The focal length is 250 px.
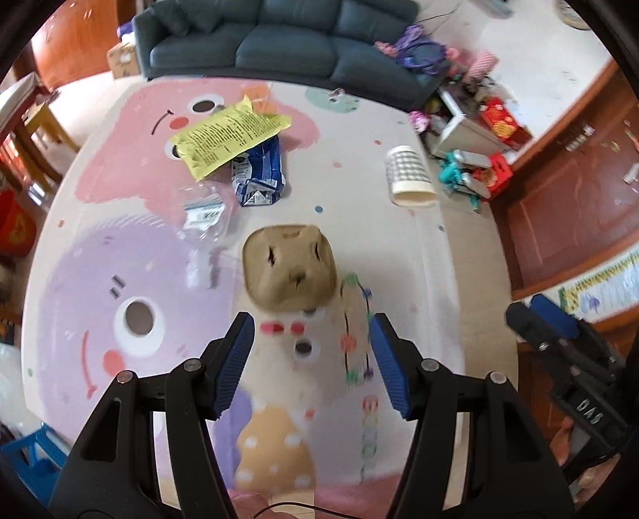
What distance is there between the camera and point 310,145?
368 mm

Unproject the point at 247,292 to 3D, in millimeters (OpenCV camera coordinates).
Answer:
(-74, 44, 261)

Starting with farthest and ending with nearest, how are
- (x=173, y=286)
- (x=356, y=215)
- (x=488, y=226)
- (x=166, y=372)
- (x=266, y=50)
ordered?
(x=488, y=226) → (x=266, y=50) → (x=356, y=215) → (x=173, y=286) → (x=166, y=372)

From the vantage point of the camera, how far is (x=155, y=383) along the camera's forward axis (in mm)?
60

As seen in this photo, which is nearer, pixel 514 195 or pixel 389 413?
pixel 389 413

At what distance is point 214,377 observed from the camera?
6.7 centimetres

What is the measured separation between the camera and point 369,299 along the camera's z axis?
29.4cm

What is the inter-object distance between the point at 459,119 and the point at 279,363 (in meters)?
1.77

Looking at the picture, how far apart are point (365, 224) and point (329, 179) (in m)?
0.09

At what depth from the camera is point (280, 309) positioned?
0.26 meters

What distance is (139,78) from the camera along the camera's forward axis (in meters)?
1.23

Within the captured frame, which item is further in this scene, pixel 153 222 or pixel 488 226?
pixel 488 226

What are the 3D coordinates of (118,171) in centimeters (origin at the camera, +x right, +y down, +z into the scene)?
(-30.2, -12.5, 27.3)

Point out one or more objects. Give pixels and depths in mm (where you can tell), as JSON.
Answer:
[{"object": "tipped paper cup", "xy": [409, 177], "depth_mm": 333}, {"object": "clear plastic wrapper", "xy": [203, 211]}, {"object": "yellow sheet", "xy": [227, 135], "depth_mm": 277}, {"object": "blue packet", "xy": [260, 172], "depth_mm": 299}, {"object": "brown cardboard tray", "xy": [289, 273], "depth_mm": 239}, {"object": "table", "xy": [403, 254], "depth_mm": 333}]

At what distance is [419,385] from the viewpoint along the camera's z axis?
6.8 cm

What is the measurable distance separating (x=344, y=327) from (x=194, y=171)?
255mm

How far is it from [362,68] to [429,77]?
50.5 centimetres

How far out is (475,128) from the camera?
1.30 m
